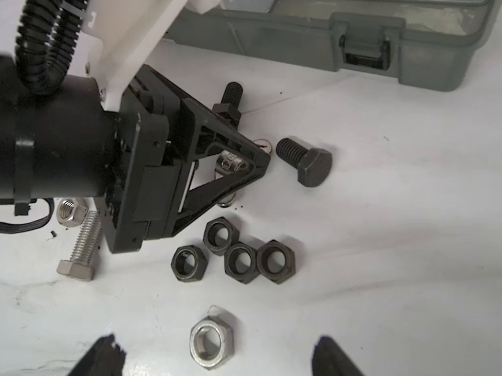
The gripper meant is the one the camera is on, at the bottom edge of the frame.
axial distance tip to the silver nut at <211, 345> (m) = 0.070
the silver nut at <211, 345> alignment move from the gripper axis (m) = right by 0.002; down by 0.091
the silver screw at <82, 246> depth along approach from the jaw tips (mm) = 138
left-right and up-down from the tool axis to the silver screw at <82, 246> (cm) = left by 9.6; down by 7.7
